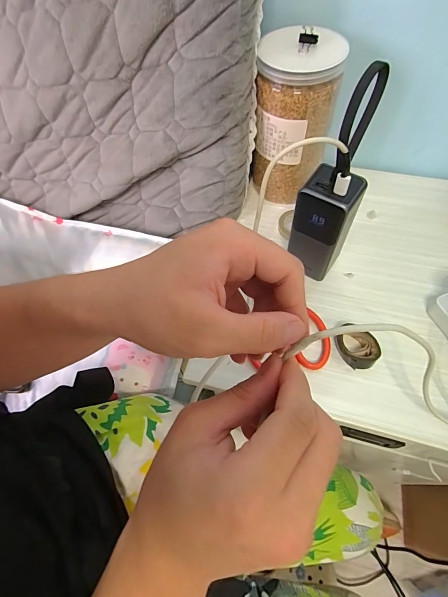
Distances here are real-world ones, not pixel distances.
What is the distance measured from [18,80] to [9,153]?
11.6 cm

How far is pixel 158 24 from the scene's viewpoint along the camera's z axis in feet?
1.039

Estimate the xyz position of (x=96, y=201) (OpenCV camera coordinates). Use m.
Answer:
(-0.189, -0.144, 0.489)

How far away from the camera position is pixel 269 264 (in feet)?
0.577

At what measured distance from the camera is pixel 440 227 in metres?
0.458

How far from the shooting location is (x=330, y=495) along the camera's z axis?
0.404 metres

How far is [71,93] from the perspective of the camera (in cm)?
38.9

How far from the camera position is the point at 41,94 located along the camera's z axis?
1.296 ft

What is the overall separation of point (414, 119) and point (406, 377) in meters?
0.349

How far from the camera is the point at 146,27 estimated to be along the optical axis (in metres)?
0.317

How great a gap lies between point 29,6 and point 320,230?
37.8 cm

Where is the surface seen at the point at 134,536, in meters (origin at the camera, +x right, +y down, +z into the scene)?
(-0.044, 0.117, 0.163)

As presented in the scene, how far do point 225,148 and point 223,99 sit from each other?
5.4 cm

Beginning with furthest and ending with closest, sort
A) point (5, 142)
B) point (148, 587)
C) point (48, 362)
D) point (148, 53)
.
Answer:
point (5, 142) → point (148, 53) → point (48, 362) → point (148, 587)

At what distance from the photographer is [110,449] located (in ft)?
1.198

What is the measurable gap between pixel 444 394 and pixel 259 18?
0.428 m

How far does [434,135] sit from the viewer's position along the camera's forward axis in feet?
1.521

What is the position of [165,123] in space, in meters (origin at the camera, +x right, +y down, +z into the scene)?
(-0.067, -0.201, 0.377)

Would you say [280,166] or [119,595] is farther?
[280,166]

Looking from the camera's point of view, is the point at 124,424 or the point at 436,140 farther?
the point at 436,140

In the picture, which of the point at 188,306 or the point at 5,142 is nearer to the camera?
the point at 188,306

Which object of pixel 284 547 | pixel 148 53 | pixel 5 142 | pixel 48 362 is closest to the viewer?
pixel 284 547

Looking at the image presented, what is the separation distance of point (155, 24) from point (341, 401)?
417mm
